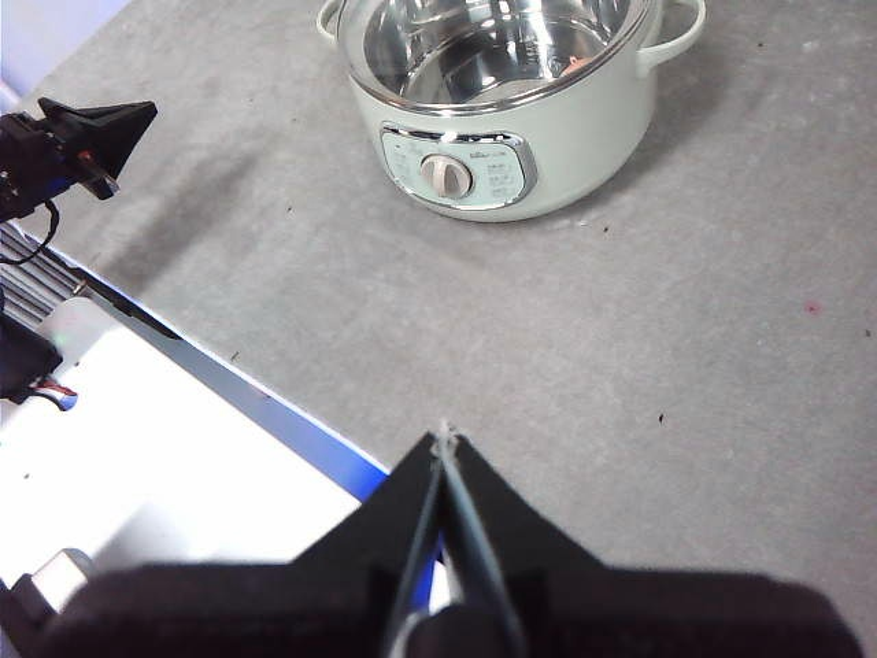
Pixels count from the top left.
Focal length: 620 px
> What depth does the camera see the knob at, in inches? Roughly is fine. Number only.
17
